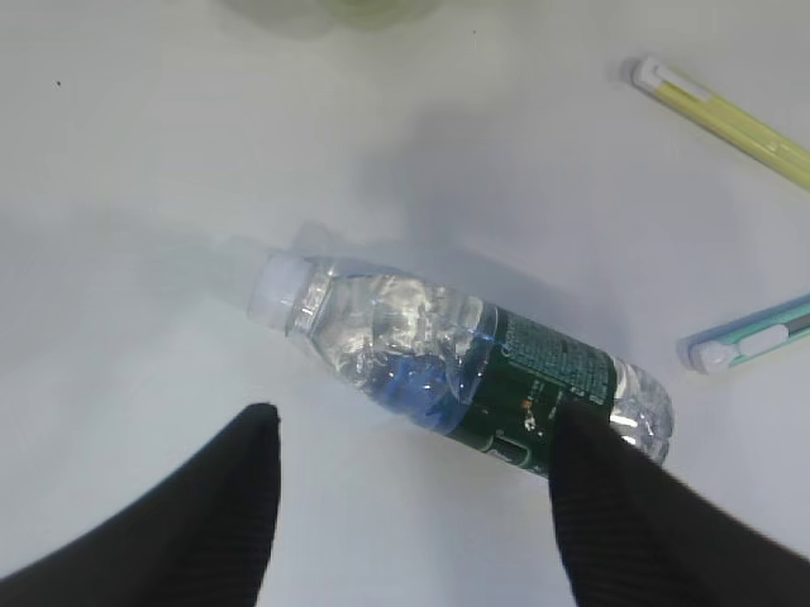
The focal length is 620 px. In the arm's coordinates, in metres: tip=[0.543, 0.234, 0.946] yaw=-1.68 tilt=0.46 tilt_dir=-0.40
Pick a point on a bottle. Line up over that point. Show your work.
Bottle: pixel (476, 373)
Going straight down, the gripper lands at: (366, 384)
Gap right in the picture ≈ 0.042 m
Gap up in the picture ≈ 0.006 m
Picture right, in the arm's axes = (cos(yaw), sin(yaw)) = (cos(-1.68), sin(-1.68)) = (-0.109, -0.994)
Picture up, in the arm's axes = (-sin(yaw), cos(yaw)) = (0.994, -0.109)
Move = gap right × picture right + gap up × picture up = 0.042 × (-0.109, -0.994) + 0.006 × (0.994, -0.109) = (0.001, -0.042) m
Goal = tip + move = (0.543, 0.234) + (0.001, -0.042) = (0.544, 0.192) m
Distance to move = √(0.001² + (-0.042)²) = 0.042 m
Lined up before the move (within 0.02 m)? 0.042 ≥ 0.02, so no
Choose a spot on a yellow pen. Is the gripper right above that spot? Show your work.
Yellow pen: pixel (667, 85)
Going straight down, the gripper lands at: (366, 384)
Gap right in the picture ≈ 0.149 m
Gap up in the picture ≈ 0.144 m
Picture right, in the arm's axes = (cos(yaw), sin(yaw)) = (cos(-1.68), sin(-1.68)) = (-0.109, -0.994)
Picture up, in the arm's axes = (-sin(yaw), cos(yaw)) = (0.994, -0.109)
Move = gap right × picture right + gap up × picture up = 0.149 × (-0.109, -0.994) + 0.144 × (0.994, -0.109) = (0.127, -0.164) m
Goal = tip + move = (0.543, 0.234) + (0.127, -0.164) = (0.670, 0.070) m
Distance to move = √(0.127² + (-0.164)²) = 0.207 m
Lined up (within 0.02 m)? 0.207 ≥ 0.02, so no
